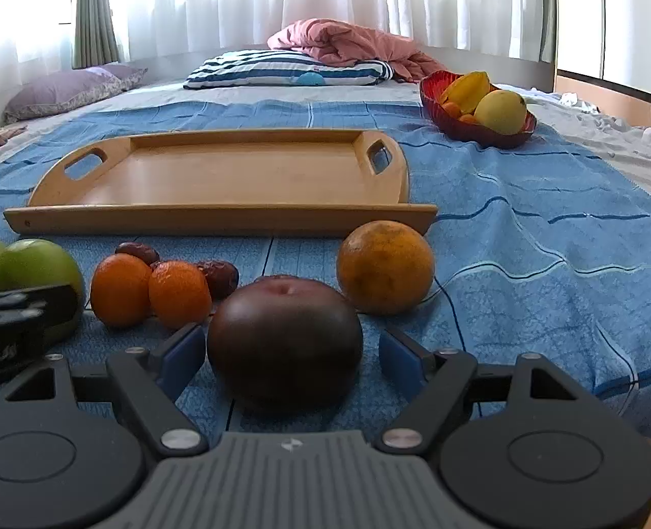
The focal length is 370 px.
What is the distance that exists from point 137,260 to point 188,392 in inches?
3.17

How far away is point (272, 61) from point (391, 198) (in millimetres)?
1106

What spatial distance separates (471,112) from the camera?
56.9 cm

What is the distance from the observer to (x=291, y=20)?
4.913 feet

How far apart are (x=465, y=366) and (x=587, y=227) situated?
31.0 cm

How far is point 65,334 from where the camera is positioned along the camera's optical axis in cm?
17.3

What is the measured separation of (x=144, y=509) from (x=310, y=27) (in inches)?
53.42

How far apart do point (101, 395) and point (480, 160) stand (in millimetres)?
465

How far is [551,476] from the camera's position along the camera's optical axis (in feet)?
0.148

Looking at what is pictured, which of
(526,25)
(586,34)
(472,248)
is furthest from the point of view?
(526,25)

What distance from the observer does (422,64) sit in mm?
1446

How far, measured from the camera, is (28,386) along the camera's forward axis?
0.065 m

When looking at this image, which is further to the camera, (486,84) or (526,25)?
(526,25)

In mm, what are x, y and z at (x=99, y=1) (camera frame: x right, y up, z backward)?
(-1057, 1249, -1243)

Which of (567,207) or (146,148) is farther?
(146,148)

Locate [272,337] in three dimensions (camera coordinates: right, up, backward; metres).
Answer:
(-0.016, -0.023, -0.117)

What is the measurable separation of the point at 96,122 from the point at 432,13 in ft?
5.151

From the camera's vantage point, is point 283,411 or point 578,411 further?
point 283,411

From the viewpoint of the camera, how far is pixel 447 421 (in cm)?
6.7

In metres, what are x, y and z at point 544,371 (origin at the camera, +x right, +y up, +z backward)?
(0.054, -0.027, -0.079)

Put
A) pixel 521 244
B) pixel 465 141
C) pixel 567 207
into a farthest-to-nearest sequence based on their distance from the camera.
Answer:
pixel 465 141 → pixel 567 207 → pixel 521 244

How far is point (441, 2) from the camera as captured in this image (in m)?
1.437

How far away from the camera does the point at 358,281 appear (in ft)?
0.626
